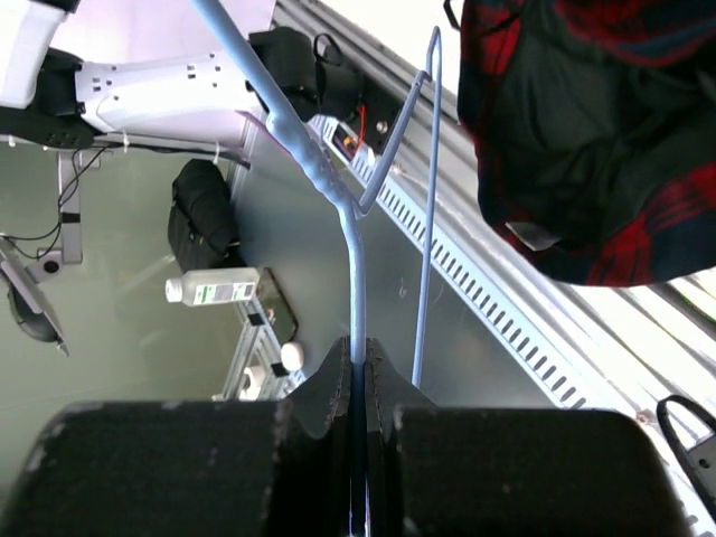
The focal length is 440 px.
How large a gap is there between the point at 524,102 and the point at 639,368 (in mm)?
232

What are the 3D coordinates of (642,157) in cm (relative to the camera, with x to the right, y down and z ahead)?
(15.4, -5.5, 23.7)

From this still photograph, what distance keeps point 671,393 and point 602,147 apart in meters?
0.194

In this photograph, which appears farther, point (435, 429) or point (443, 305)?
point (443, 305)

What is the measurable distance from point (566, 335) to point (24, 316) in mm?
731

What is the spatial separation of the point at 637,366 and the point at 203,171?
944mm

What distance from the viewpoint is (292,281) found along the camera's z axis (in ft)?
2.652

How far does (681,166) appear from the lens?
21.1cm

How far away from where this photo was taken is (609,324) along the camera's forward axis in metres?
0.353

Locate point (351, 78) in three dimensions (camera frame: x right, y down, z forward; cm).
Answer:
(-1.5, -22.9, 55.6)

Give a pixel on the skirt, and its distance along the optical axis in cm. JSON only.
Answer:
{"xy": [582, 112], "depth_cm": 31.3}

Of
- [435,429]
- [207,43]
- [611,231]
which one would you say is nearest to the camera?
[435,429]

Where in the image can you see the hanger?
[326,180]

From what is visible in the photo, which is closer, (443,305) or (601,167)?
(601,167)

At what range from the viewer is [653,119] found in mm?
291

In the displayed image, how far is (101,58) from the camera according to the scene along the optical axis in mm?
675

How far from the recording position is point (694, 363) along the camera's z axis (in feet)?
1.011

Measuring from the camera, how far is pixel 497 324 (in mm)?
442

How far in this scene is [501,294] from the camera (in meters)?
0.434
